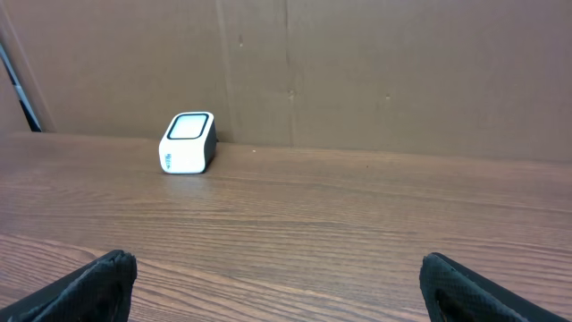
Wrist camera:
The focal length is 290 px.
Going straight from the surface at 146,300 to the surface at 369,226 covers 28.3cm.
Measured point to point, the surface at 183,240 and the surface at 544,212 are 49.8cm apart.
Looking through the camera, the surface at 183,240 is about 39.0cm away.
